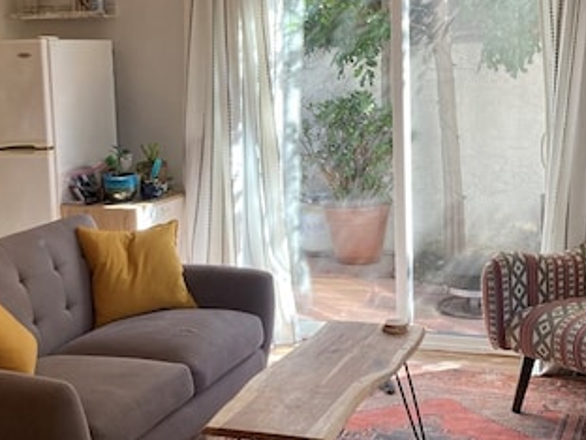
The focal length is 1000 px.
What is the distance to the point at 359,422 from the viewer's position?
157 inches

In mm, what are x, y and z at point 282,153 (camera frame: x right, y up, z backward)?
(-51, 339, -5076)

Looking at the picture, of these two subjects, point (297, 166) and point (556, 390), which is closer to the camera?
point (556, 390)

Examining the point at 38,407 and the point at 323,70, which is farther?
the point at 323,70

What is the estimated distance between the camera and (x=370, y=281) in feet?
17.0

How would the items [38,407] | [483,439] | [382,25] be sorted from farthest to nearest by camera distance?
[382,25] > [483,439] > [38,407]

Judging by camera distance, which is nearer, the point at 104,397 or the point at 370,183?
the point at 104,397

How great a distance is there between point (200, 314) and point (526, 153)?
1.78 meters

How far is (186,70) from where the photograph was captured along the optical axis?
16.6 ft

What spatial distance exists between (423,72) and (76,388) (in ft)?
8.08

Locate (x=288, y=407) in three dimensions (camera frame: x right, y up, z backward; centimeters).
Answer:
(-1, -53, -290)

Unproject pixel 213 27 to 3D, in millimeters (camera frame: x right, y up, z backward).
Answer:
(-395, 955, -4965)

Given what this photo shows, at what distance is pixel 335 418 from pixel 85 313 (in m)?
1.51

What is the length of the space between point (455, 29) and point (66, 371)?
8.16 ft

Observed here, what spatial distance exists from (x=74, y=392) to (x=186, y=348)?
80 centimetres

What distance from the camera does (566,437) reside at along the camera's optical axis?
3.79 m

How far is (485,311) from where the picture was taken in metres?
4.03

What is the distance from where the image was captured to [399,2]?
4795mm

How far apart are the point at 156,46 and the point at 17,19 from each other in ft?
2.56

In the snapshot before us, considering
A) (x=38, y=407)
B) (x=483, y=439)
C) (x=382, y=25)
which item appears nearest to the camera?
(x=38, y=407)

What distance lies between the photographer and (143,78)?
5312 millimetres

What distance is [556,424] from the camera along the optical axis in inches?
155

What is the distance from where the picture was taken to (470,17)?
184 inches
